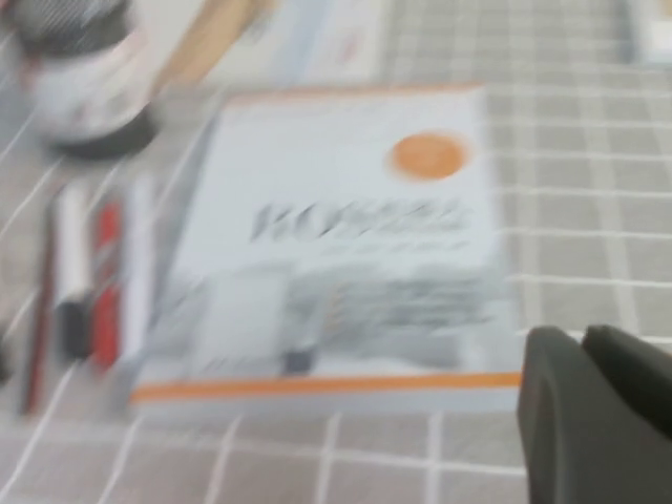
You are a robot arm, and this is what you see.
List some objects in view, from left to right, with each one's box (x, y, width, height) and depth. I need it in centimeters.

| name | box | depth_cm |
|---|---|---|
| black and white jar | [5, 0, 150, 160] | 44.7 |
| dark red pencil | [19, 205, 37, 210] | 36.9 |
| white pen | [54, 181, 39, 178] | 36.3 |
| red pen | [92, 197, 30, 174] | 40.8 |
| white paper booklet | [131, 86, 391, 330] | 36.1 |
| white paper booklet | [135, 0, 257, 87] | 57.0 |
| white paper booklet | [628, 0, 44, 65] | 51.2 |

